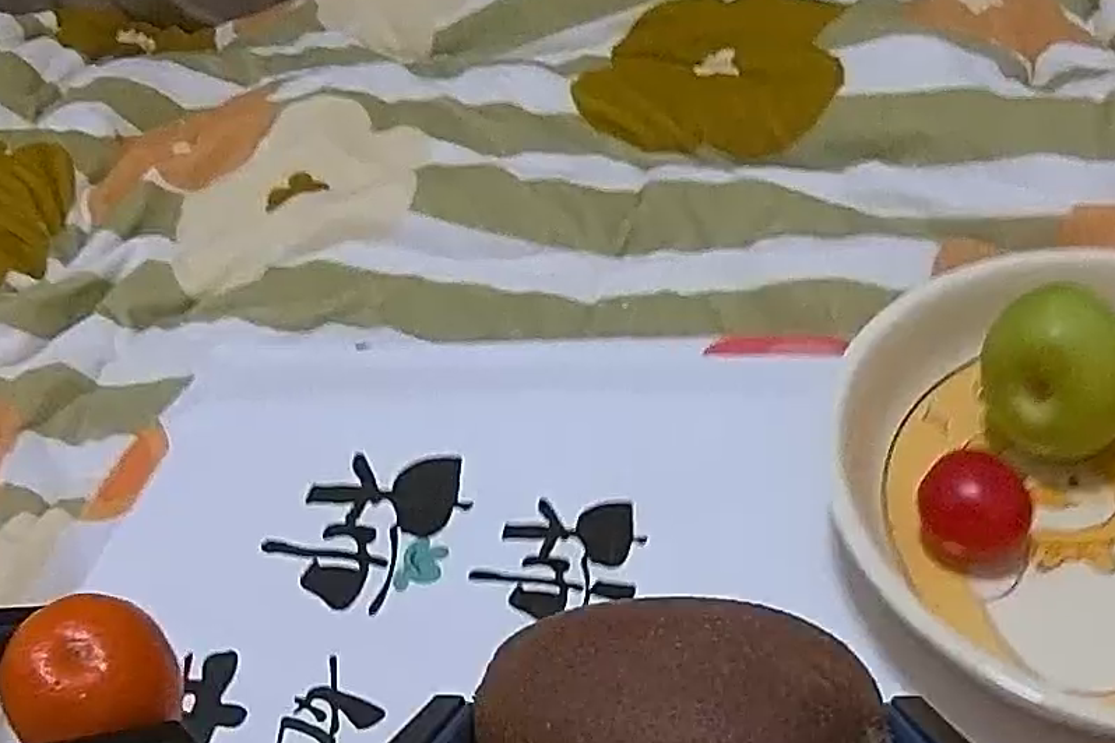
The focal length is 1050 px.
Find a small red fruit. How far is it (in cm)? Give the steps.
Pixel: (977, 509)
Edge pixels: (968, 448), (979, 559)
Span in pixels = sqrt((979 - 968)**2 + (559 - 448)**2) = 112 px
True span ~ 3.1 cm
Depth = focal length * true span / span in pixels = 1050 * 3.1 / 112 = 29.1 cm
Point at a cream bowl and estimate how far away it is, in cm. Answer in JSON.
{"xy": [865, 520], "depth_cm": 28.2}
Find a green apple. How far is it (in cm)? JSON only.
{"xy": [1061, 373], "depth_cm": 29.0}
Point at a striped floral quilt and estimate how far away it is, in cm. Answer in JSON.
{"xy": [516, 171], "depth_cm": 85.9}
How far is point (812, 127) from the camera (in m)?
0.823
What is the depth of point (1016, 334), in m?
0.296
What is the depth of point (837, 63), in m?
0.844
